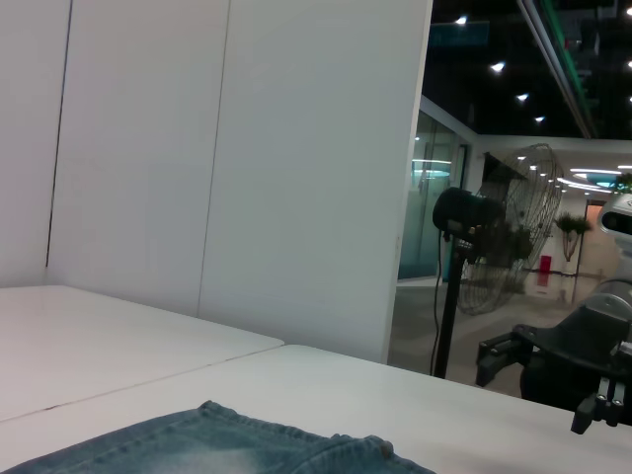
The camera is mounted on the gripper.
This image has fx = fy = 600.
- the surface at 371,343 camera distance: 1026 millimeters.
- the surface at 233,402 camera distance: 704 millimeters.
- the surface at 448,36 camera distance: 6098 millimeters.
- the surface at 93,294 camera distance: 1265 millimeters.
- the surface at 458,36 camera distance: 6080 millimeters.
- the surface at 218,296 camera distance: 1162 millimeters.
